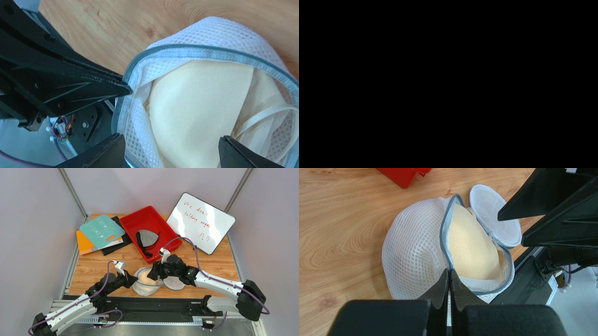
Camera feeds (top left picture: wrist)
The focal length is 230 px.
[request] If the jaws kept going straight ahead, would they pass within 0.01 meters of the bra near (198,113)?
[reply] no
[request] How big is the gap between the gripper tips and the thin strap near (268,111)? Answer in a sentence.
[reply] From the fingertips, the distance to the thin strap near (268,111) comes to 0.079 meters.
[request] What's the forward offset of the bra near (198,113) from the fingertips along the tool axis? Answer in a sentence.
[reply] The forward distance from the fingertips along the approach axis to the bra near (198,113) is 0.037 meters.
